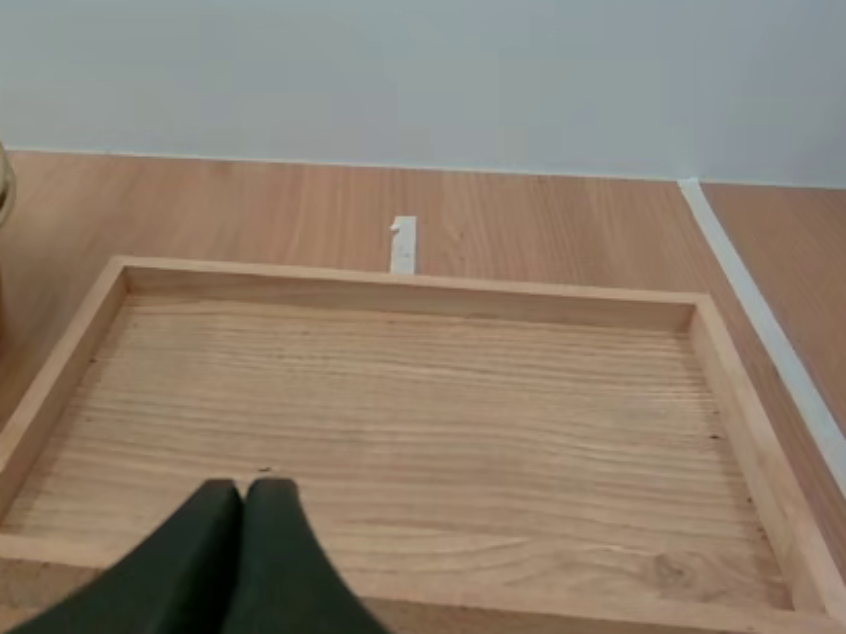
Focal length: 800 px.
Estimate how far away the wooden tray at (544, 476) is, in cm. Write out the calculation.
True size ≈ 25.9 cm
Edges: (14, 416), (804, 498)
Apparent size = √((804 − 14)² + (498 − 416)²) = 794 px
Distance from the camera = focal length × true size ÷ apparent size = 800 × 25.9 ÷ 794 = 26.1 cm
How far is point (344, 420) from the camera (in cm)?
29.5
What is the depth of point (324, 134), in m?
0.475
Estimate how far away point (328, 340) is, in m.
0.334
